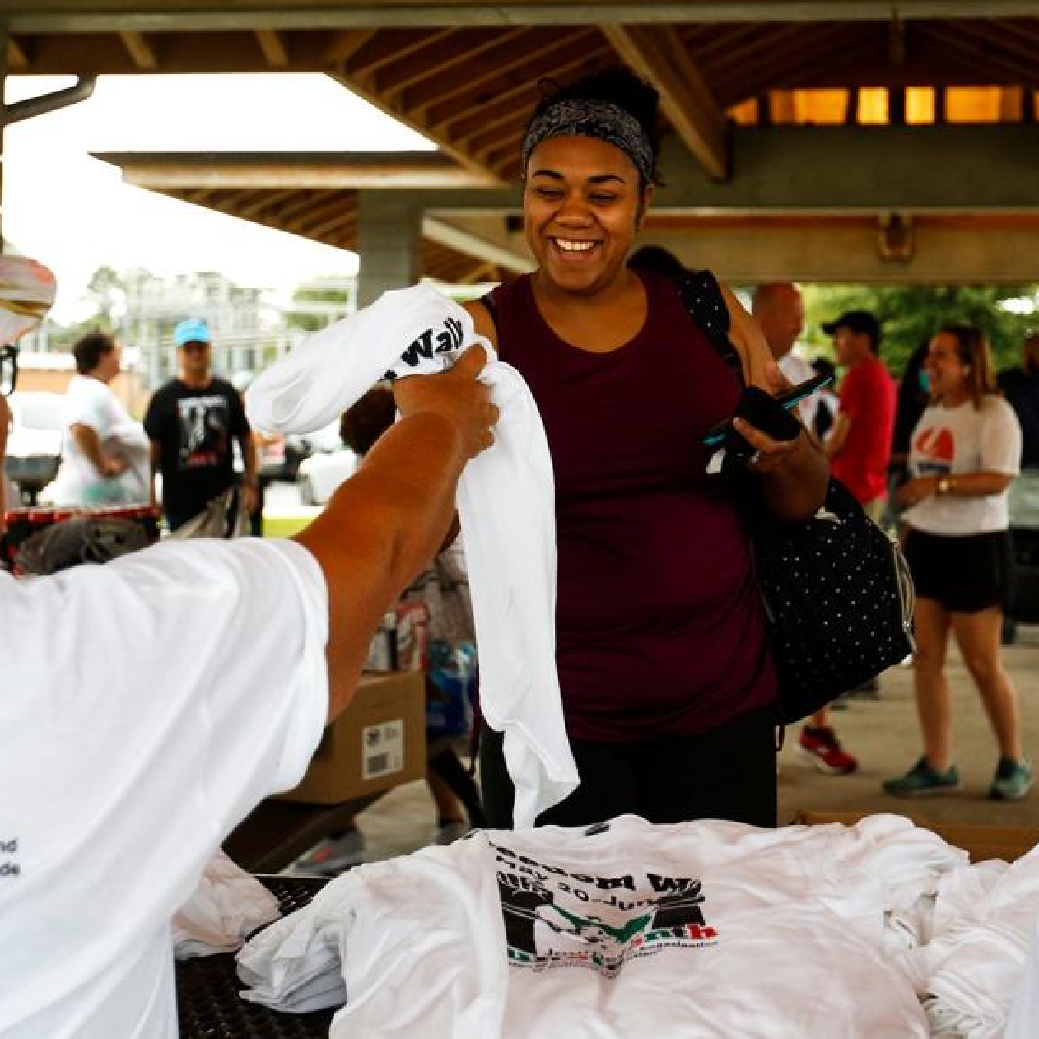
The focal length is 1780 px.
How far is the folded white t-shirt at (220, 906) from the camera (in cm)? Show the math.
Opposite edges: (247, 872), (179, 960)
Physical size ~ 12.8 cm
Size in the image = sqrt((247 - 179)**2 + (960 - 872)**2) = 111 px
Distance = focal length * physical size / size in the image = 1780 * 12.8 / 111 = 205.3 cm
